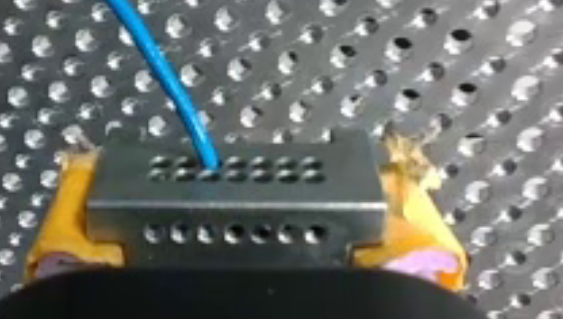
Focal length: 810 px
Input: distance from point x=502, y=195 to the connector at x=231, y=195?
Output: 21.0 cm
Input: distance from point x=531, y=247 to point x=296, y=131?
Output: 9.9 cm
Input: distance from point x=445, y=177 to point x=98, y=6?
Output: 14.7 cm
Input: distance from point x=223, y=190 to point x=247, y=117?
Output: 20.0 cm
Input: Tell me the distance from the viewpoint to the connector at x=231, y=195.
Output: 11.6 cm
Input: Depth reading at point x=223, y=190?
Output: 11.7 cm
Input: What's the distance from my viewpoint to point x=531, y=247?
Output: 31.5 cm
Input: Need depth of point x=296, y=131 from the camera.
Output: 31.2 cm
